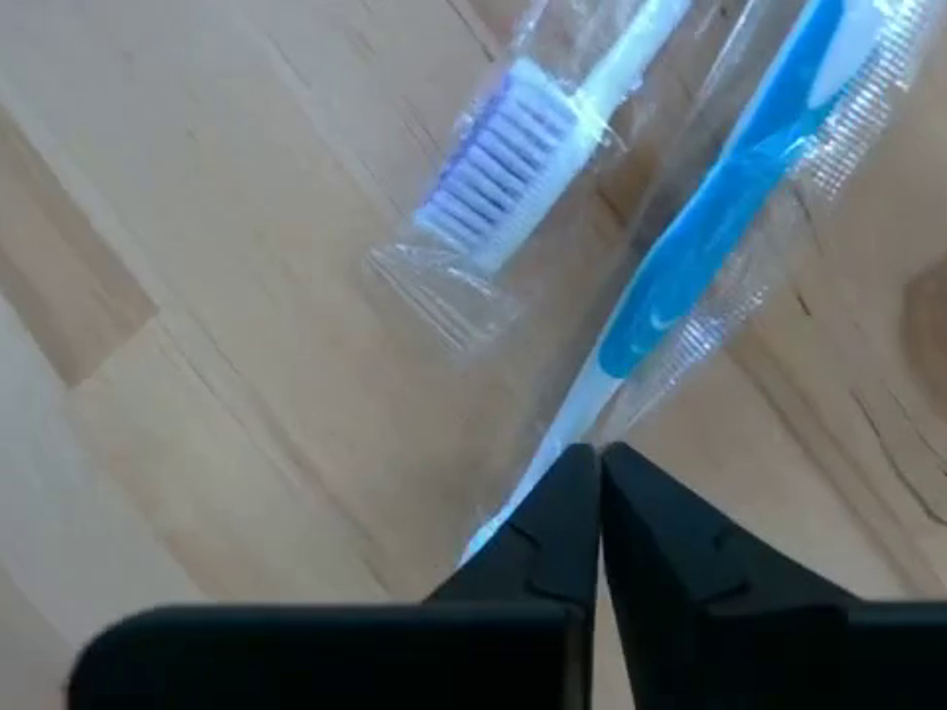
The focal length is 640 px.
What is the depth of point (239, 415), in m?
0.124
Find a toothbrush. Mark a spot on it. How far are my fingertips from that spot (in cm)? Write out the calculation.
Where the fingertips would meet: pixel (606, 464), depth ≈ 10.9 cm
Toothbrush: pixel (829, 48), depth ≈ 8.5 cm
Ahead = object depth - fingertip depth = 8.5 - 10.9 = -2.4 cm
Right of the fingertips ≈ 2.8 cm
Down from the fingertips ≈ -6.0 cm
Distance = √(ahead² + right² + down²) = √((-2.4)² + 2.8² + (-6.0)²) = 7.0 cm
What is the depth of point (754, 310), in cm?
10.1
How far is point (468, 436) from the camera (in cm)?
11.6
